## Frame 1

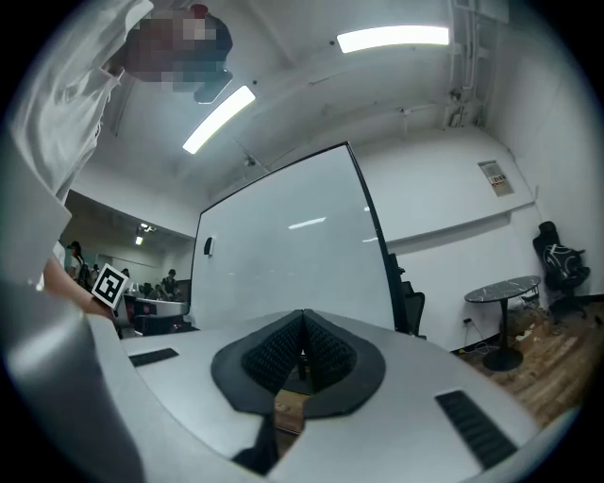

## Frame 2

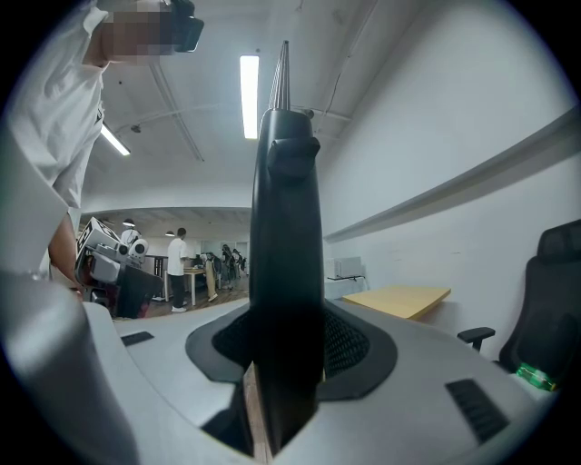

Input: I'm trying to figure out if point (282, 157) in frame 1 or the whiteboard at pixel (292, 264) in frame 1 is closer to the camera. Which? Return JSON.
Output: {"answer": "whiteboard at pixel (292, 264) in frame 1"}
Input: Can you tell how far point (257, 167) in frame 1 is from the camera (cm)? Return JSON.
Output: {"answer_cm": 239}
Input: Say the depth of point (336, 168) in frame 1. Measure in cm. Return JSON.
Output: {"answer_cm": 64}
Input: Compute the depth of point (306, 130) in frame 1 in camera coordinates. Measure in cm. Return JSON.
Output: {"answer_cm": 198}
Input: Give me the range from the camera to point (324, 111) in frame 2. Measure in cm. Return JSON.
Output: {"answer_cm": 165}
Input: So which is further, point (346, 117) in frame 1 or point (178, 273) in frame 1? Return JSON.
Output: {"answer": "point (178, 273) in frame 1"}
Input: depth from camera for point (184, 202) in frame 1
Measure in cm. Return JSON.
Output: {"answer_cm": 247}
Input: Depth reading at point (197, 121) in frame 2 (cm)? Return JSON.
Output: {"answer_cm": 182}
